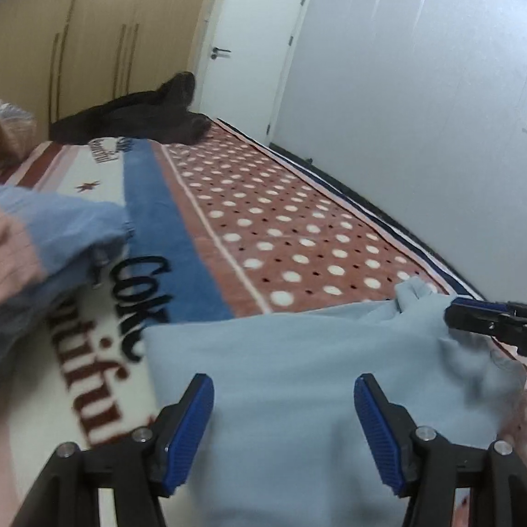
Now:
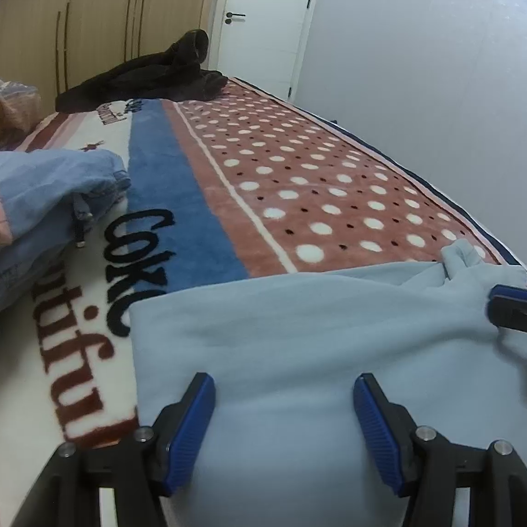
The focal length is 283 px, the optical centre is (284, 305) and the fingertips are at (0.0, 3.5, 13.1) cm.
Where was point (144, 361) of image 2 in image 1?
[159, 375]
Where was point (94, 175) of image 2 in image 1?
[110, 229]
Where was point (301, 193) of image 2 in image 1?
[276, 244]
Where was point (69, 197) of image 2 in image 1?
[91, 247]
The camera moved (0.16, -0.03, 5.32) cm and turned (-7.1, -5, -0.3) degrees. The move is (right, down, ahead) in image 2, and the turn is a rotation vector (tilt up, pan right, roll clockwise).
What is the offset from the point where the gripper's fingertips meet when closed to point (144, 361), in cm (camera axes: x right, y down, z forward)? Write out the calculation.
Same point in image 1: (159, 375)
Lens distortion: noticeable, but triangulation still works here
Corrected for the turn = (159, 375) rotated by (7.1, 5, 0.3) degrees = (190, 336)
Parallax in x = 190 - 144 = 46 px
Pixels from centre = 190 - 284 = -94 px
Depth = (focal length * move right - pixels from centre * move ahead) / parallax = (283 * 0.16 - (-94) * 5.32) / 46 = (45.28 - (-500.08)) / 46 = 545.36 / 46 = 11.9 cm
Right of the camera ≈ -6.6 cm
Down from the camera ≈ 2.6 cm
Offset = (right, down, depth) - fingertips = (-6.6, 2.6, 11.9) - (0.0, 3.5, 13.1) = (-6.6, -0.9, -1.2) cm
Between the fingers? no
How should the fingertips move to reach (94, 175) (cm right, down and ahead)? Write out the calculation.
Same point in image 1: (110, 229)
Lens distortion: too large to triangulate
Depth by eye ≈ 14.2 cm
Right of the camera ≈ -12.7 cm
Down from the camera ≈ -8.7 cm
Offset = (right, down, depth) - fingertips = (-12.7, -8.7, 14.2) - (0.0, 3.5, 13.1) = (-12.7, -12.2, 1.1) cm
Between the fingers? no
